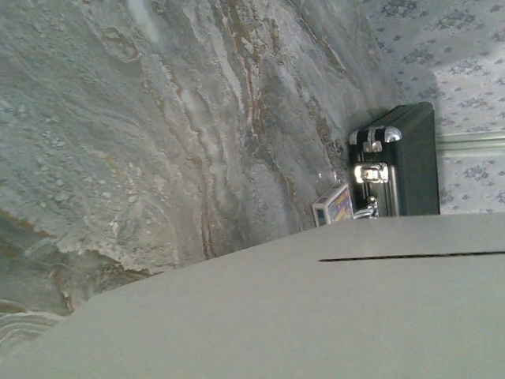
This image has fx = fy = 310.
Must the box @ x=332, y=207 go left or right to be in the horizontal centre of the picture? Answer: Left
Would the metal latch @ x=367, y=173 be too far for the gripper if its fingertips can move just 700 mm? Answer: No
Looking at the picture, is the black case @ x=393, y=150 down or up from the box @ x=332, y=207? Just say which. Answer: Up
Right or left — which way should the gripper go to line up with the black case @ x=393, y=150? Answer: Right
